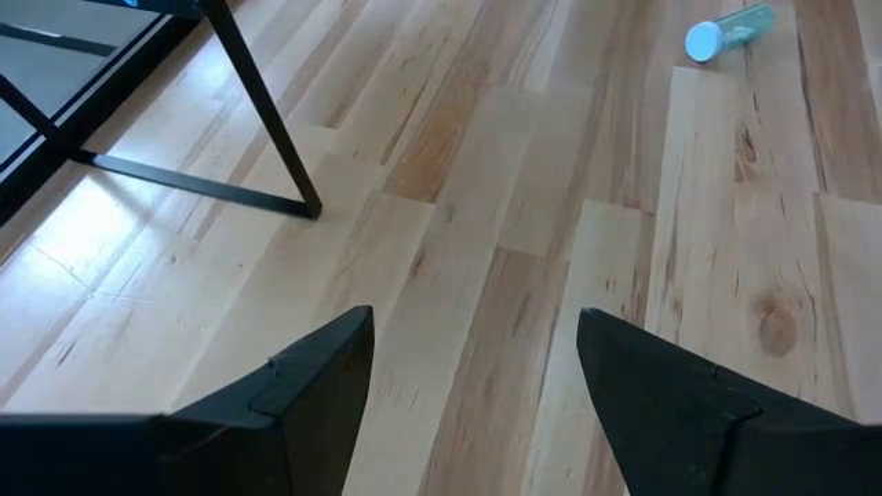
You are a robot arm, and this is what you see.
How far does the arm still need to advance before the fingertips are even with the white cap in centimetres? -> 26.1
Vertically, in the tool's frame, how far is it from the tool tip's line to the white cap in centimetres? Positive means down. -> -9.5
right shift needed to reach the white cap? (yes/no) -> Yes
